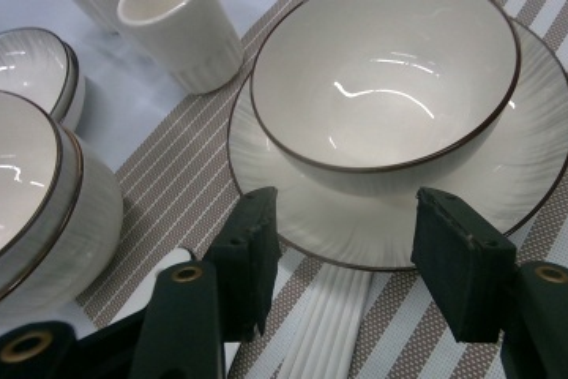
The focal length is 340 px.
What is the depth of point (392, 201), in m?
0.190
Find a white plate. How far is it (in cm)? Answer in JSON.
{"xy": [346, 228], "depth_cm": 18.5}
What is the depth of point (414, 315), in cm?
16.9
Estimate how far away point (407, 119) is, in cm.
19.7
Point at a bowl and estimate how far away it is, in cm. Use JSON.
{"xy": [51, 201], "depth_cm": 15.3}
